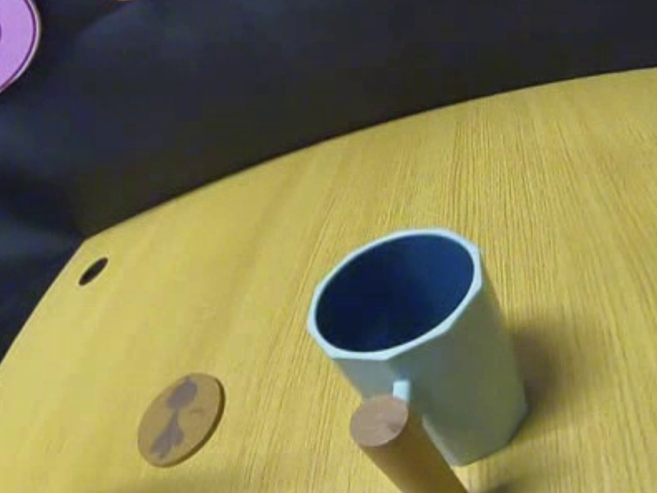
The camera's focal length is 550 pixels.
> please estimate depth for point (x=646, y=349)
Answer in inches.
9.4 in.
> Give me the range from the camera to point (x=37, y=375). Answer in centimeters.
57.8 cm.
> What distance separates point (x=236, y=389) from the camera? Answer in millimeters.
372 mm.
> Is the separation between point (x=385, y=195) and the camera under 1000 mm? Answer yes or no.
Yes.
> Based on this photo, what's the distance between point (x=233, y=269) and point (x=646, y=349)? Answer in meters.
0.389 m.
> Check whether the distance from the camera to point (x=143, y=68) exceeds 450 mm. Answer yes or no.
Yes.
